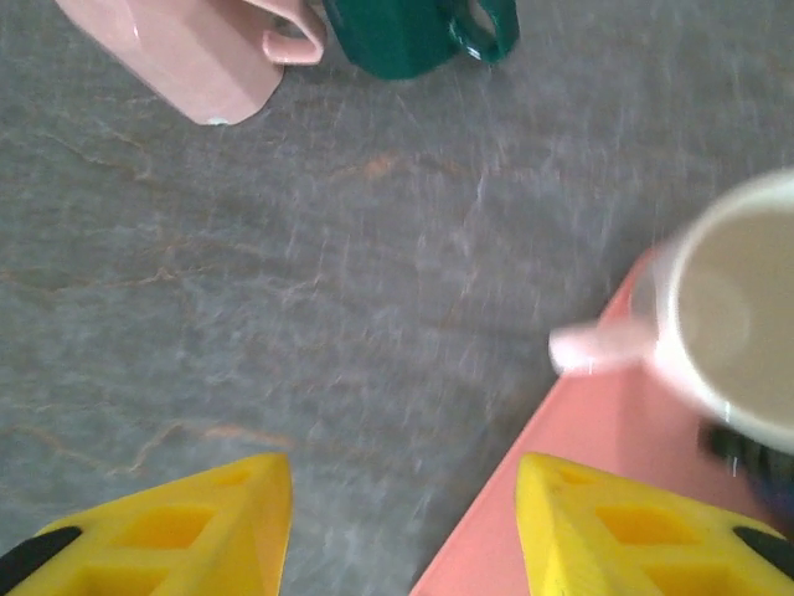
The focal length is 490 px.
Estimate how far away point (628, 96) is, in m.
0.258
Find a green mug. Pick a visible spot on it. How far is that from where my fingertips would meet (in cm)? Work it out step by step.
Where the fingertips would meet: at (403, 476), depth ~ 9.3 cm
Green mug: at (392, 37), depth ~ 24.8 cm
Ahead = object depth - fingertip depth = 24.8 - 9.3 = 15.5 cm
Right of the fingertips ~ -0.5 cm
Down from the fingertips ~ -16.7 cm
Distance = sqrt(ahead**2 + right**2 + down**2) = sqrt(15.5**2 + (-0.5)**2 + (-16.7)**2) = 22.8 cm
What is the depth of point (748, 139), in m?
0.244
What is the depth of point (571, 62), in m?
0.266
